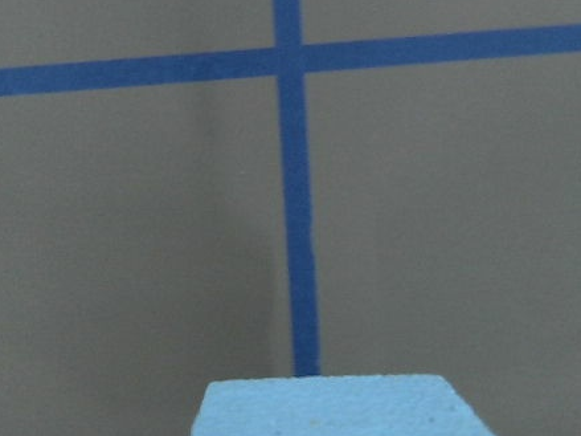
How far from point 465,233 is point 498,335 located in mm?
40

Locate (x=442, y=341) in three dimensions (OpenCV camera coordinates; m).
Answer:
(0.056, 0.045, 0.228)

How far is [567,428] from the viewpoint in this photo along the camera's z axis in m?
0.231

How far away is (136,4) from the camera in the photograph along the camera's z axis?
8.65 inches

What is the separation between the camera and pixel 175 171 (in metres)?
0.223

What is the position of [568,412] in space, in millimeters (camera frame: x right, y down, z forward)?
(104, 73, 231)

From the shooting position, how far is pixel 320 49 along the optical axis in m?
0.222

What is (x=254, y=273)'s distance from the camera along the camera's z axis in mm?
225

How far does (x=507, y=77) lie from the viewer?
22.4cm

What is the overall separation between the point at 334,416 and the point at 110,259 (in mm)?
128

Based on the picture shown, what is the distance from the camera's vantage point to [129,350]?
0.225m

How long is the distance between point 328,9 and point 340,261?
0.300 ft

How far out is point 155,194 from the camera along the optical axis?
0.223m

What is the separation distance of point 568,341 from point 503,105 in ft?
0.298

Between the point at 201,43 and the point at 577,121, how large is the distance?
14.0cm

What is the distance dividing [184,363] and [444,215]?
110mm

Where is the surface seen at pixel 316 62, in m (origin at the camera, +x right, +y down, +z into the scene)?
(0.010, -0.056, 0.222)

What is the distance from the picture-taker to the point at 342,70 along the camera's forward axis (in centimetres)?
22.3
